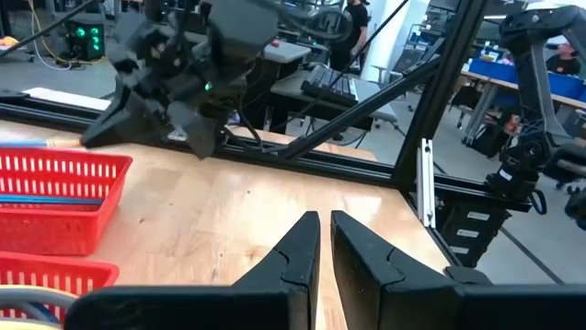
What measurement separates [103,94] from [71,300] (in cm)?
346.0

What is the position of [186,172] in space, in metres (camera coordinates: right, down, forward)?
(-0.160, 0.012, 0.446)

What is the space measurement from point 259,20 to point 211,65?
7.3cm

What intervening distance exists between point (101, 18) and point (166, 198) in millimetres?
5300

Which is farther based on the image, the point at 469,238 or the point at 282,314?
the point at 469,238

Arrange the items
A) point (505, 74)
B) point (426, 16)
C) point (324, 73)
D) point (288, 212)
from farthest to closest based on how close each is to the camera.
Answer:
1. point (426, 16)
2. point (505, 74)
3. point (324, 73)
4. point (288, 212)

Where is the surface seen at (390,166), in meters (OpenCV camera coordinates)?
(0.195, 0.003, 0.595)

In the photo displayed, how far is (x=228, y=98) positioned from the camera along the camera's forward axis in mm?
490

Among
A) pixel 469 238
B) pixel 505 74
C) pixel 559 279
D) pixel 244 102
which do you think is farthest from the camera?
pixel 505 74

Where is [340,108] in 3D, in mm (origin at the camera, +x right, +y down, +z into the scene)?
(127, -149, 788)

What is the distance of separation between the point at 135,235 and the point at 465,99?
5459 millimetres

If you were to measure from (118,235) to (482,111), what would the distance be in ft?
14.872

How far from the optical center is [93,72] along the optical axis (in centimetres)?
361.8

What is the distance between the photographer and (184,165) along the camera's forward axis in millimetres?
465

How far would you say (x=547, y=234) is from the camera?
245.5 cm

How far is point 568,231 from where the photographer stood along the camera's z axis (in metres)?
2.568

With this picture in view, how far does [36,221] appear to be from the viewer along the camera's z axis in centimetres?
23.7

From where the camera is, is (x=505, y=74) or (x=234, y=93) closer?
(x=234, y=93)

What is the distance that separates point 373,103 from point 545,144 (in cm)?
32.2

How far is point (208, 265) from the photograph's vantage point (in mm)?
298

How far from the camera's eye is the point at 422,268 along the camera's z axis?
63 millimetres

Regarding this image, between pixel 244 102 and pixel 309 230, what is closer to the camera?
pixel 309 230

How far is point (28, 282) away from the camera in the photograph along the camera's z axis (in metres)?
0.197
